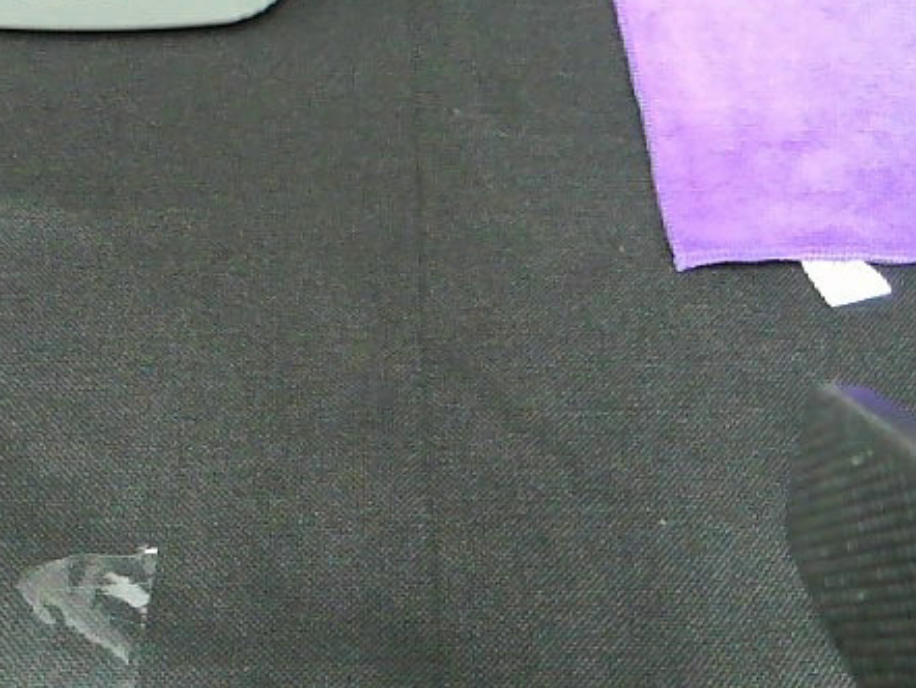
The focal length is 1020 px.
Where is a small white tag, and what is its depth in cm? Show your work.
Pixel: (846, 282)
Opposite edges: (813, 283), (885, 283)
Span in pixels = 885 - 813 = 72 px
True span ≈ 2.9 cm
Distance = focal length · true span / span in pixels = 1020 · 2.9 / 72 = 41.1 cm
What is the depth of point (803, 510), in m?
0.120
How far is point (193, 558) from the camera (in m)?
0.347
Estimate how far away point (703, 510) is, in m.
0.367
